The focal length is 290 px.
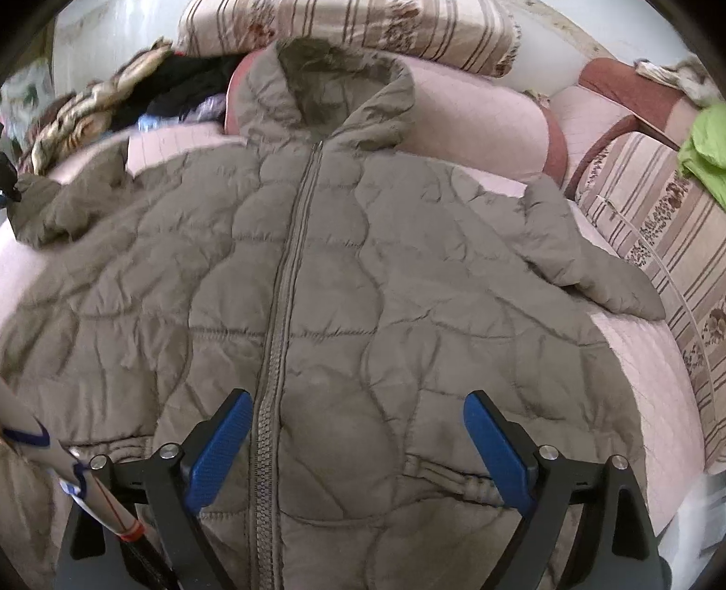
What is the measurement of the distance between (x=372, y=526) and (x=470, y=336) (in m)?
0.12

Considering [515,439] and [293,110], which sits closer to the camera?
[515,439]

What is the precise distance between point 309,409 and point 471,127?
60.1 centimetres

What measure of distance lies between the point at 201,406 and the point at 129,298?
3.81 inches

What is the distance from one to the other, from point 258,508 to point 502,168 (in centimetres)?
69.2

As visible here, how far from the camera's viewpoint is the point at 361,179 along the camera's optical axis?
1.029 feet

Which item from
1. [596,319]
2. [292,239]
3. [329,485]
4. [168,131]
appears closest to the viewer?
[329,485]

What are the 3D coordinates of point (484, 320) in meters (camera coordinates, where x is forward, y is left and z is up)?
(0.178, -0.082, -0.017)

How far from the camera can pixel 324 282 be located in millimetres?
189

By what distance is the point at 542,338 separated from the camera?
0.570ft

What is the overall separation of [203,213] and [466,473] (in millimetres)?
274

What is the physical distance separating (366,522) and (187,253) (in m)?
0.20

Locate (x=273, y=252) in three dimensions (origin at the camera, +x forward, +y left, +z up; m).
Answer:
(0.205, 0.067, 0.033)

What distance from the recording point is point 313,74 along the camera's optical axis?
38.1 centimetres

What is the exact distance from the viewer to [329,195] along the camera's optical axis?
0.913 feet

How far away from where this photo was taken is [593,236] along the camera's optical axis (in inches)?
18.13

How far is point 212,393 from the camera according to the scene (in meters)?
0.12

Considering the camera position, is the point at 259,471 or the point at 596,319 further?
the point at 596,319

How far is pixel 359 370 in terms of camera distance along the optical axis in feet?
0.47

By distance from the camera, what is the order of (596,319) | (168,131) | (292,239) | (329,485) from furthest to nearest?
(168,131), (596,319), (292,239), (329,485)

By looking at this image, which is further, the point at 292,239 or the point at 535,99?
the point at 535,99

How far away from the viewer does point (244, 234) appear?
0.701 feet

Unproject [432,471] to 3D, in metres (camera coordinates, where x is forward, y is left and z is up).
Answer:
(0.109, -0.032, -0.080)
